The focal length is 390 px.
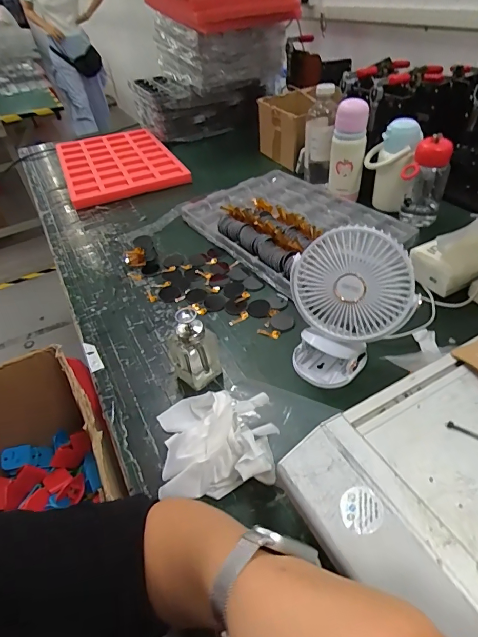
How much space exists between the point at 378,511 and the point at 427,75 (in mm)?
1042

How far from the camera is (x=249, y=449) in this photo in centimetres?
43.5

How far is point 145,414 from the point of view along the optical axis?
0.550 meters

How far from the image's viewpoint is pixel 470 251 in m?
0.645

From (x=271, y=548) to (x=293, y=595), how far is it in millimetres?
37

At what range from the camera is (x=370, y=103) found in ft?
2.936

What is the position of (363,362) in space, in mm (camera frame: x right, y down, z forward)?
(185, 66, 585)

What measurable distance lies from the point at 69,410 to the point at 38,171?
4.091 ft

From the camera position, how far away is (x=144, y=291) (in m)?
0.770

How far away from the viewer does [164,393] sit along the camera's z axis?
57.5 cm

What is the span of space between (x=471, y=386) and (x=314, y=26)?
1.752 meters

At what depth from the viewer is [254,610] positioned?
0.175m

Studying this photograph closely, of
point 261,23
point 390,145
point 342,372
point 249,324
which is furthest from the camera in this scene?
point 261,23

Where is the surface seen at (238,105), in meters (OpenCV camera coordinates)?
(-0.001, -0.788, 1.457)

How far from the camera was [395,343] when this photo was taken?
23.87 inches

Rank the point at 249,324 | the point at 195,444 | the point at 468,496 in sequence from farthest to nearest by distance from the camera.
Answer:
the point at 249,324
the point at 195,444
the point at 468,496

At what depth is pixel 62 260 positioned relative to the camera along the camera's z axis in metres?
0.904

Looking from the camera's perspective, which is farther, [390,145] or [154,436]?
[390,145]

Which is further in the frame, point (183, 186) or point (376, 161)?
point (183, 186)

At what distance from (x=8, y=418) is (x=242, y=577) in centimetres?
54.7

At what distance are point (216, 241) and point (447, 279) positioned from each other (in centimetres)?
45.5

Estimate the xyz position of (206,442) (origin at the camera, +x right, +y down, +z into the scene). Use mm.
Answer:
(-36, 139, 440)

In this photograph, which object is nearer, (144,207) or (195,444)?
(195,444)
